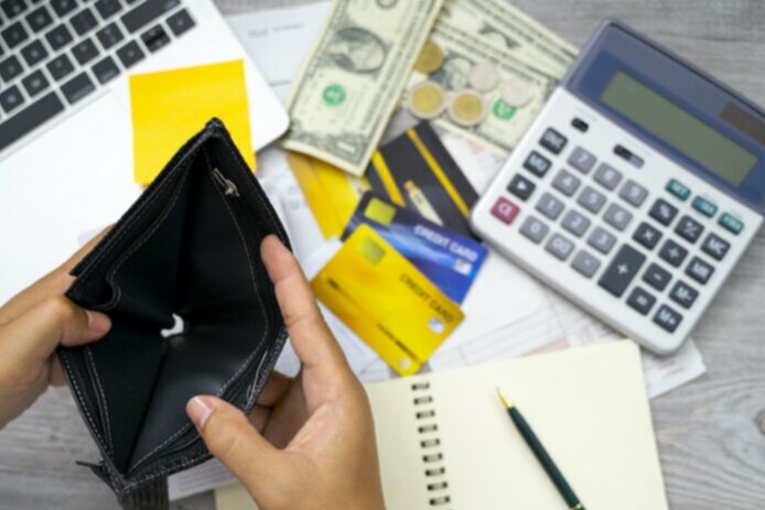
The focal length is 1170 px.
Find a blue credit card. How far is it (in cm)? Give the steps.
Location: (422, 243)
Edge pixels: (358, 205), (475, 275)
Apparent size = sqrt((475 - 358)**2 + (275 - 205)**2) = 136 px
Real size ~ 8.6 cm
Depth = focal length * real size / apparent size = 1170 * 8.6 / 136 = 74.0 cm
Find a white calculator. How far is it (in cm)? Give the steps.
Location: (639, 185)
Edge pixels: (540, 278), (739, 96)
Apparent size = sqrt((739 - 540)**2 + (278 - 96)**2) = 270 px
Real size ~ 16.6 cm
Depth = focal length * real size / apparent size = 1170 * 16.6 / 270 = 71.9 cm
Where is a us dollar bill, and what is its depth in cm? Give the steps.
Location: (508, 71)
Edge pixels: (434, 25), (527, 128)
Apparent size = sqrt((527 - 434)**2 + (128 - 25)**2) = 139 px
Real size ~ 8.8 cm
Depth = focal length * real size / apparent size = 1170 * 8.8 / 139 = 74.1 cm
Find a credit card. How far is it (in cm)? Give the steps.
Location: (386, 301)
Edge pixels: (336, 253), (437, 347)
Apparent size = sqrt((437 - 336)**2 + (347 - 253)**2) = 138 px
Real size ~ 8.6 cm
Depth = focal length * real size / apparent size = 1170 * 8.6 / 138 = 72.9 cm
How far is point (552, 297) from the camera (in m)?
0.735
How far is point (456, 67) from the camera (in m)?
0.751
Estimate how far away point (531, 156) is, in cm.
72.7
